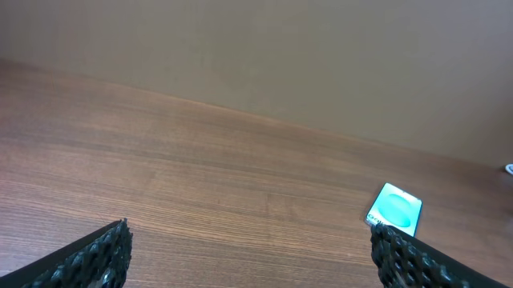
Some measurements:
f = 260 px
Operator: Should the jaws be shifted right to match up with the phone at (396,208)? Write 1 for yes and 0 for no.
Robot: 1
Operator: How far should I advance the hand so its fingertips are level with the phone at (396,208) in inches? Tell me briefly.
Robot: Estimated 10.8 in.
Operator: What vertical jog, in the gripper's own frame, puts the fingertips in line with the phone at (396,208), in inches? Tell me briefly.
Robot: It's 8.5 in down.
